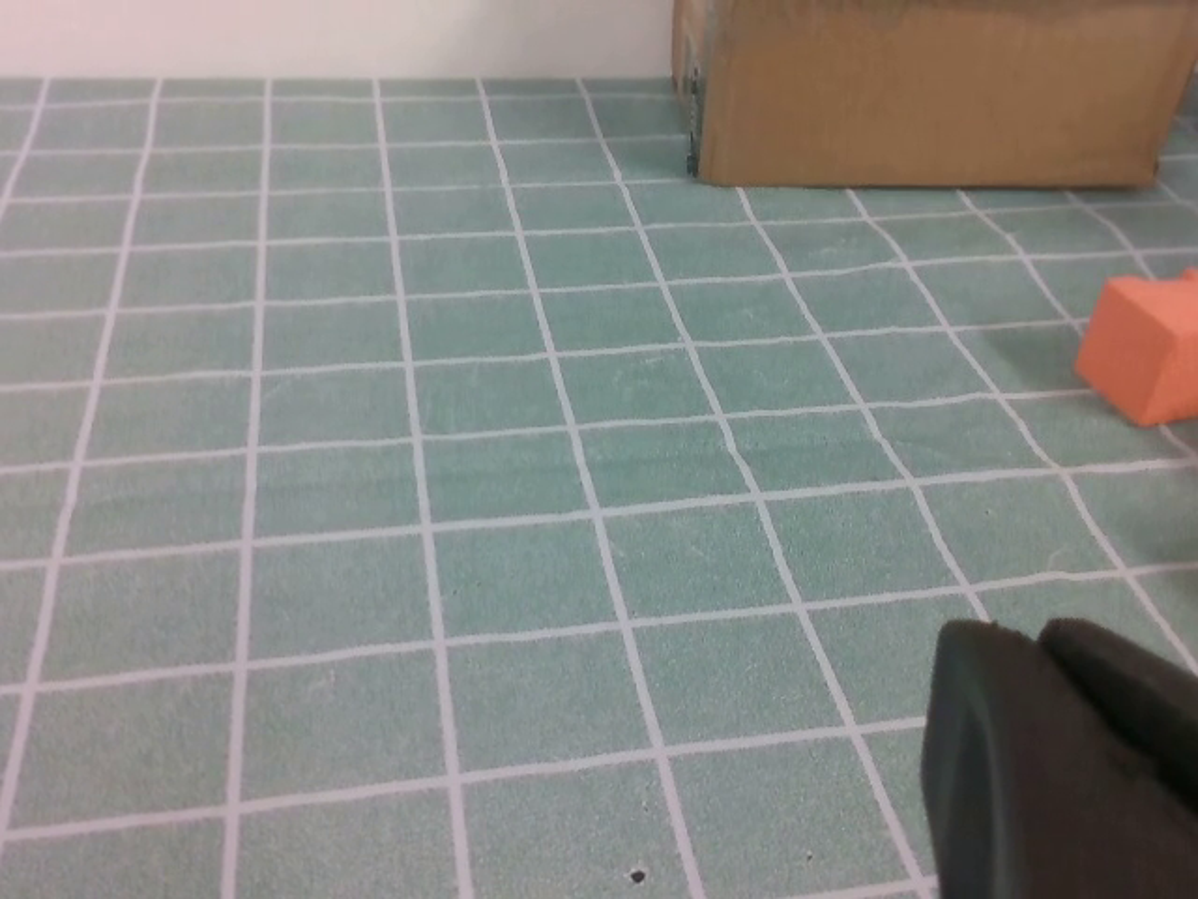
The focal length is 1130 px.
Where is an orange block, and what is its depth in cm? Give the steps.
Location: (1146, 345)
Endpoints: (1137, 278), (1137, 424)
Size in pixels = 424 - 278 = 146 px
Physical size ≈ 4.7 cm
Distance from the camera = focal length · physical size / size in pixels = 1130 · 4.7 / 146 = 36.4 cm
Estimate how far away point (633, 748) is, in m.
0.269
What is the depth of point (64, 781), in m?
0.254
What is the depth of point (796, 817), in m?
0.259
